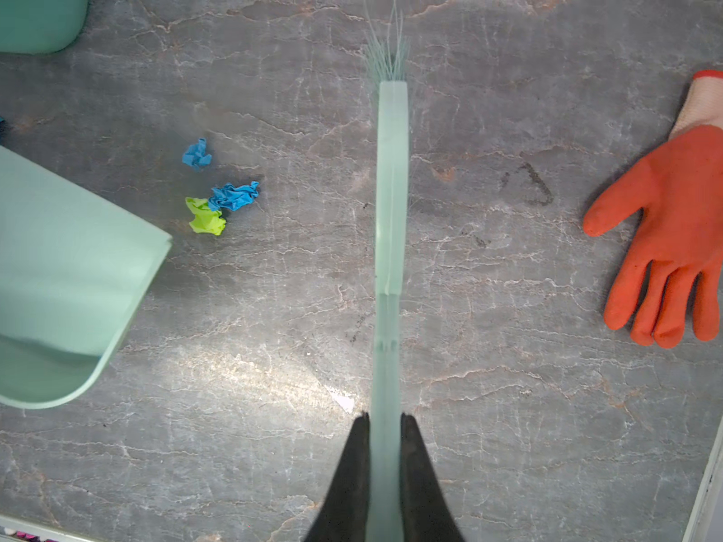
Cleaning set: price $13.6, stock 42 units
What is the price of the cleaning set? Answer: The cleaning set costs $13.6.
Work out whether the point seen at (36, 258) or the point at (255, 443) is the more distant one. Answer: point at (255, 443)
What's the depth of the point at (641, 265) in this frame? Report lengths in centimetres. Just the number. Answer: 24.5
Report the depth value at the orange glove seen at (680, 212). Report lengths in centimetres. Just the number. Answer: 23.2
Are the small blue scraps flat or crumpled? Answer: Crumpled
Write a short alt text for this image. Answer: Gripper holding a green bristled tool over crumpled scraps
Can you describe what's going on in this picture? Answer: A gripper with dark fingers holds a pale green strip-like tool with thin bristles at its far end, above a grey, marble-patterned surface. Small crumpled blue and yellow-green scraps lie near a pale green open container on the left. A work glove lies on the right.
